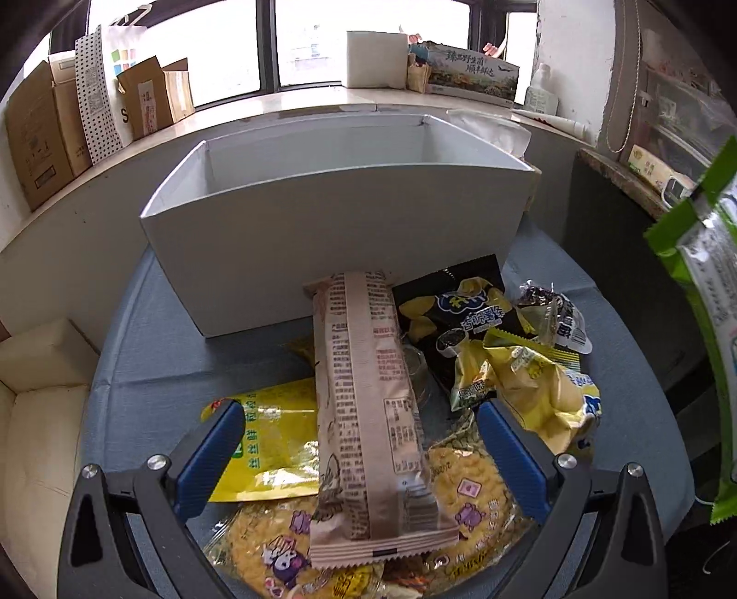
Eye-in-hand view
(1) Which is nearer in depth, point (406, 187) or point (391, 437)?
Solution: Point (391, 437).
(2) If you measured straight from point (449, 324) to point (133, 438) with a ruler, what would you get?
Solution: 259 millimeters.
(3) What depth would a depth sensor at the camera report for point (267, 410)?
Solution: 158 millimeters.
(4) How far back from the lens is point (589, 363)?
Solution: 198 millimeters.
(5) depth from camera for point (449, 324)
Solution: 191 millimeters.
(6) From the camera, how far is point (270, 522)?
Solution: 113 millimeters.
